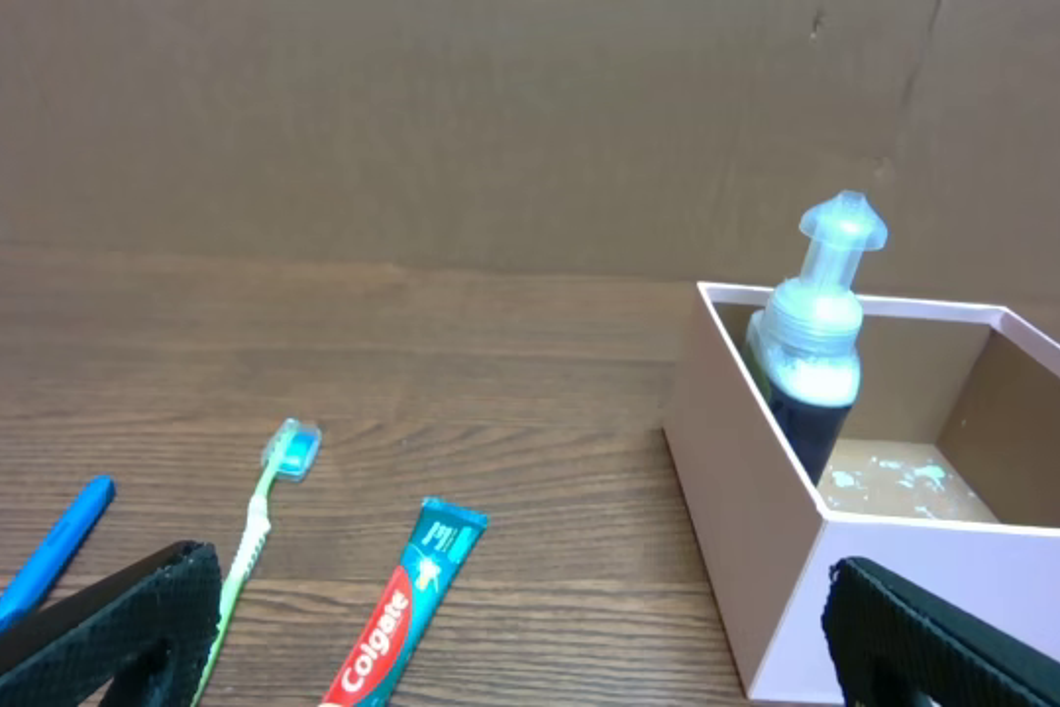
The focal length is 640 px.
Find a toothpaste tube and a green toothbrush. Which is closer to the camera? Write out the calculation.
Toothpaste tube: at (450, 527), depth ≈ 31.5 cm
Green toothbrush: at (293, 444), depth ≈ 35.8 cm
Depths: 31.5 < 35.8
Closer to the camera: toothpaste tube
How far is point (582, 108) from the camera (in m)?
0.543
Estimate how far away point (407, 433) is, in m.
0.392
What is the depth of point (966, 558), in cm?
21.2
